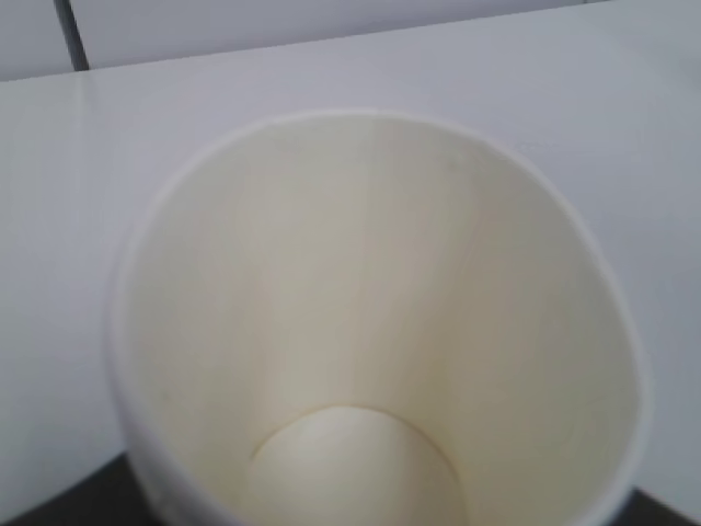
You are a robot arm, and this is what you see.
**Question:** What's the distance from my viewpoint to the spot at (252, 33), in centimeters?
**Answer:** The estimated depth of the spot at (252, 33) from the camera is 34.4 cm.

**Question:** For this image, determine the depth of the spot at (284, 32). In centimeters, please.
**Answer:** From the viewpoint of this photo, the spot at (284, 32) is 35.2 cm away.

**Question:** Please report the distance between the lens and the spot at (57, 324). In centimeters, please.
**Answer:** The spot at (57, 324) is at a depth of 19.2 cm.

**Question:** Give me the range from the camera to the spot at (4, 107). In centimeters, please.
**Answer:** The range from the camera to the spot at (4, 107) is 28.4 cm.

